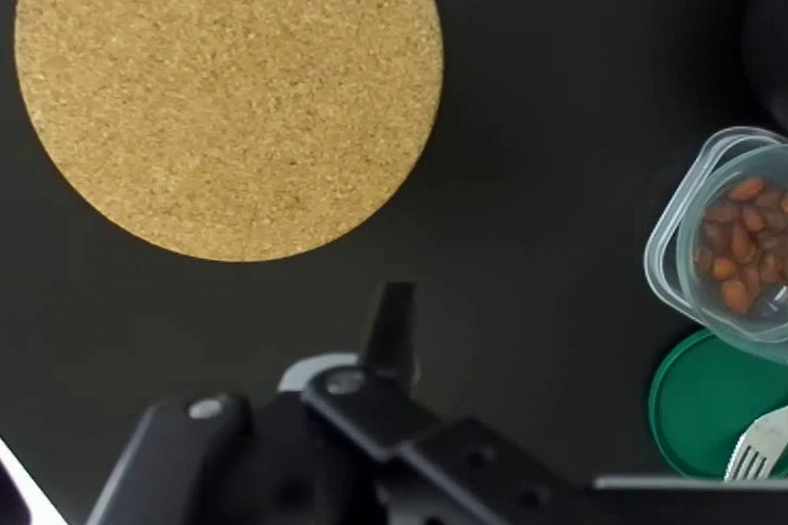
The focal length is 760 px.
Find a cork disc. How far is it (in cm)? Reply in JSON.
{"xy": [230, 26], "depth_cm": 33.8}
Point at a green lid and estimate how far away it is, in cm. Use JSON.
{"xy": [714, 387], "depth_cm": 39.2}
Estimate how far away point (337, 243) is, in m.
0.37
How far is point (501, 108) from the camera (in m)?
0.36
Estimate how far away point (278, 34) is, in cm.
34.1
